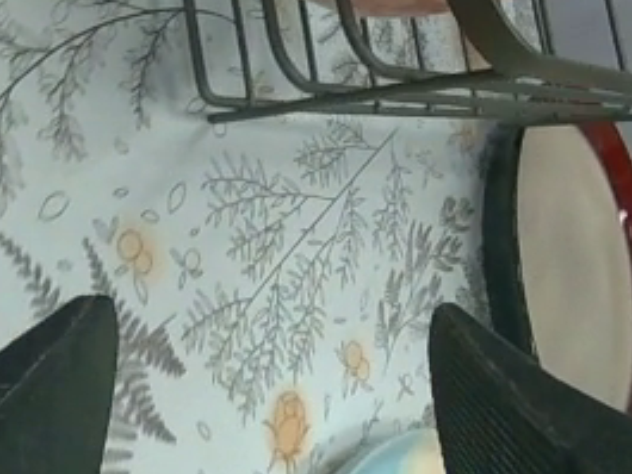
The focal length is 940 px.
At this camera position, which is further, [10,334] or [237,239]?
[237,239]

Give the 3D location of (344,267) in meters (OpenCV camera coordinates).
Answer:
(0.010, 0.011, 0.335)

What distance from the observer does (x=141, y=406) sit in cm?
24.9

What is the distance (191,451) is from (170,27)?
0.12m

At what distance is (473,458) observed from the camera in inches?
4.46

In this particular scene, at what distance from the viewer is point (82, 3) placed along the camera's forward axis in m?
0.25

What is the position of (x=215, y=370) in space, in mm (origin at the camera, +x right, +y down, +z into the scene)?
(-29, 39, 274)

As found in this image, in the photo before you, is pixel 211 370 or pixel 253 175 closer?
pixel 211 370

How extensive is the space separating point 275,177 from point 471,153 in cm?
15.0

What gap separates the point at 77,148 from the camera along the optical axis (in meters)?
0.24

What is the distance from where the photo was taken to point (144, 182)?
0.26 meters

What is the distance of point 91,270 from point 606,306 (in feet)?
1.16

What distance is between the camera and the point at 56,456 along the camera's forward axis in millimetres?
113

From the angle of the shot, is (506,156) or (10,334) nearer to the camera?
(10,334)

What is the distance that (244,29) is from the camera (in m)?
0.31

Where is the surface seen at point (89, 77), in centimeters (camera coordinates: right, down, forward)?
(-6.1, -4.3, 24.8)

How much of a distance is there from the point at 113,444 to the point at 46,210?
62 millimetres

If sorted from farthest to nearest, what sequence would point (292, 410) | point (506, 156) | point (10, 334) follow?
1. point (506, 156)
2. point (292, 410)
3. point (10, 334)

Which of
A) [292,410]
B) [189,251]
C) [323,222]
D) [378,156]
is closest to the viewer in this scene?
[189,251]

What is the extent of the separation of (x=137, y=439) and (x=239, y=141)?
0.10 m

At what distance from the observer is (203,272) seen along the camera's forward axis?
0.28 m

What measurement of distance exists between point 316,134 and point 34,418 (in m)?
0.24

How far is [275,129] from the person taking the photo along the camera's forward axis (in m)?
0.31
